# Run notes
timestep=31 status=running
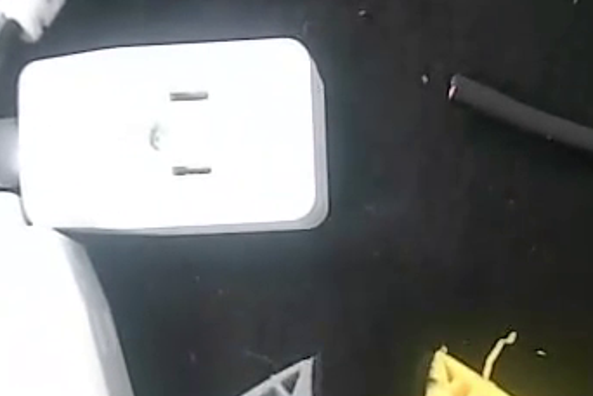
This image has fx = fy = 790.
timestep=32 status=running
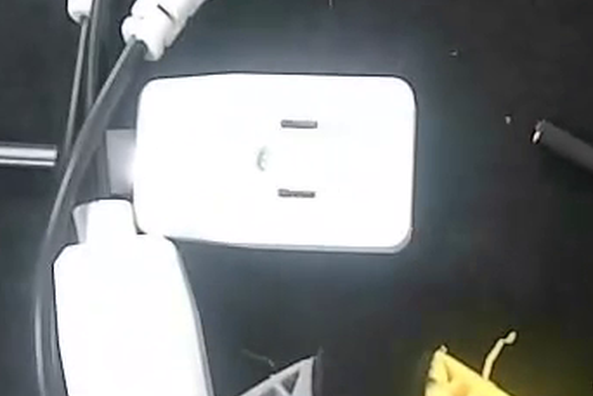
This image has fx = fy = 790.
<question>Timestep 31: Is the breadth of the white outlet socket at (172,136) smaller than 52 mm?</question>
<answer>yes</answer>
